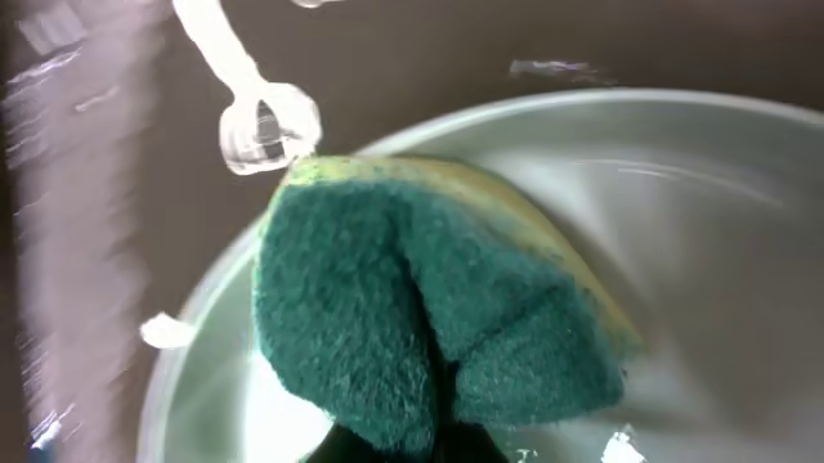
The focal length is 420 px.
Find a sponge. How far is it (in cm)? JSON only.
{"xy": [439, 317], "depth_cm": 7.1}
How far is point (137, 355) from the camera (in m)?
0.106
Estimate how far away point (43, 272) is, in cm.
10.3
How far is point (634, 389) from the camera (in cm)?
9.2
